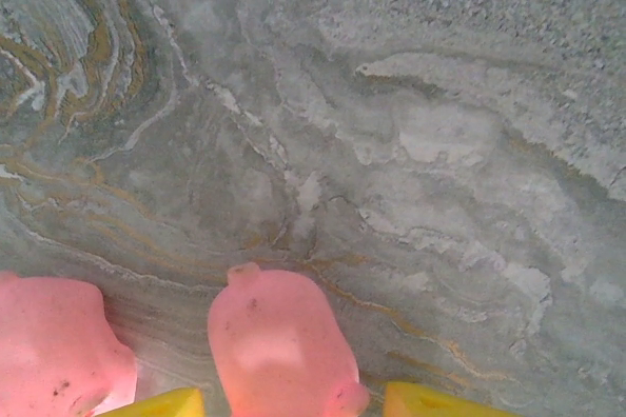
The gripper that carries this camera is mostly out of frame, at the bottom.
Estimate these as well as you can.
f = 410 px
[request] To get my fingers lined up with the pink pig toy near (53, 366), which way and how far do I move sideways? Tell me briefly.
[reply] 53 mm left.
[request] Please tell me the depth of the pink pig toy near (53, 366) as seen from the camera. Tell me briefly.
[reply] Roughly 89 mm from the viewpoint.
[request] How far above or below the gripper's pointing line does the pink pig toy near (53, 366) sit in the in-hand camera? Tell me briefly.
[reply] I'd say 11 mm up.
